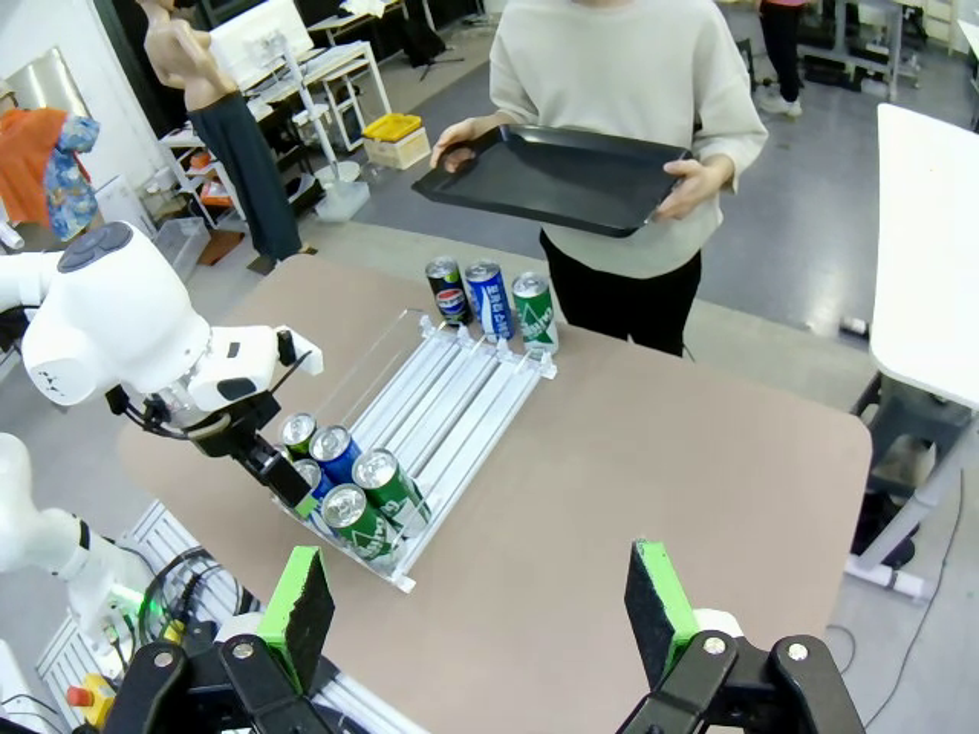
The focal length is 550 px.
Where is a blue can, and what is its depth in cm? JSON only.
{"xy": [334, 447], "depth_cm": 61.5}
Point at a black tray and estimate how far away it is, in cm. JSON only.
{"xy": [589, 182], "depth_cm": 75.5}
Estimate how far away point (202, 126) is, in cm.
205.3
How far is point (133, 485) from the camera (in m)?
2.064
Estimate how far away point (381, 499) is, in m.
0.588
